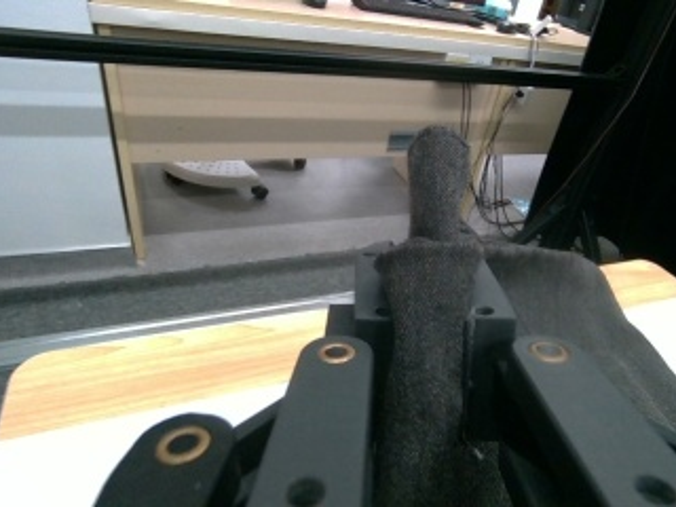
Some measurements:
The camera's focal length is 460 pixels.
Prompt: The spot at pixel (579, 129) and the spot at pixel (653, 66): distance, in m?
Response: Somewhere around 0.24m.

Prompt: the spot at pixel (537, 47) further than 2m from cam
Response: no

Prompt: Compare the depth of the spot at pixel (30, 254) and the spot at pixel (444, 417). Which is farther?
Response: The spot at pixel (30, 254) is further.

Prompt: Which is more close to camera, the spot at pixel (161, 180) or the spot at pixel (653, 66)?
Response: Closer: the spot at pixel (653, 66)

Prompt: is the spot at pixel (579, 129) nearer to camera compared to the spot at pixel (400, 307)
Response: no

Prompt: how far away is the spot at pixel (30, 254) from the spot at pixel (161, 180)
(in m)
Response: My estimate is 0.63m.

